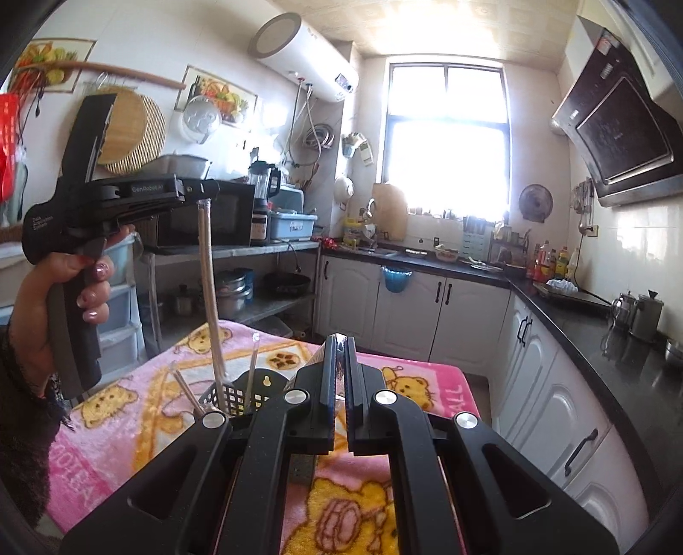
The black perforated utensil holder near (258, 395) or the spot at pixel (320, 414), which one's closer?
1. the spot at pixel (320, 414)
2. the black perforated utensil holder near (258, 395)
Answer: 1
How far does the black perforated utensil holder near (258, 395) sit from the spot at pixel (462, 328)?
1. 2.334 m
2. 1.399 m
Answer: 2
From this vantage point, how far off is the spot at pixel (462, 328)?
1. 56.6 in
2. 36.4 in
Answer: 1
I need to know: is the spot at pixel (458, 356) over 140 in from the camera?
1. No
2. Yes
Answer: 1
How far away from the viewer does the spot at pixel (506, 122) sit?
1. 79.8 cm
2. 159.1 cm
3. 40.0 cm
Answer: 2
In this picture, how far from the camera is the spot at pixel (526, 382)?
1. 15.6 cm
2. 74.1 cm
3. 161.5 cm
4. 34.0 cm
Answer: 2
